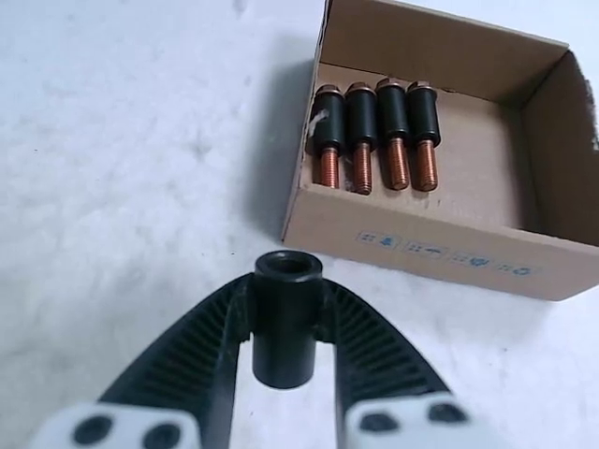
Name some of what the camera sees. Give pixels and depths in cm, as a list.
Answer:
- black sleeve (284, 327): 12.3 cm

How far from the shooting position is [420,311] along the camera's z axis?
207mm

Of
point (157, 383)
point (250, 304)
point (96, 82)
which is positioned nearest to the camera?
point (157, 383)

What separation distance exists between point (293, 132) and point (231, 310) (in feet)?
0.53

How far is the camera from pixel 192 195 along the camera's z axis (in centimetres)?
21.9

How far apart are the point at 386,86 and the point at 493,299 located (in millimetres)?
134

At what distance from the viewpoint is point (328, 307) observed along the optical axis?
12.1 centimetres

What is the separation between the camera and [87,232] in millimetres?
199

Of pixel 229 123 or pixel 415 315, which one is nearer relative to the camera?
pixel 415 315

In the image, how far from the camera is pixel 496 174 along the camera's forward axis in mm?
259

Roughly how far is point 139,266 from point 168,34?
16.8 centimetres

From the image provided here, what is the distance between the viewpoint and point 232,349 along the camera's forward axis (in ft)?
0.35

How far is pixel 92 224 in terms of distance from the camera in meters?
0.20

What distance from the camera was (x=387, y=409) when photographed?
0.08 meters

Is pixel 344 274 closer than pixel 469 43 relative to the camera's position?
Yes

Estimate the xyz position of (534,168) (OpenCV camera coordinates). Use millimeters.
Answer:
(139, -35, 263)

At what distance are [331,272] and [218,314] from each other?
103 millimetres

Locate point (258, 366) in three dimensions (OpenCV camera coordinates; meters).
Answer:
(-0.016, 0.044, 0.132)
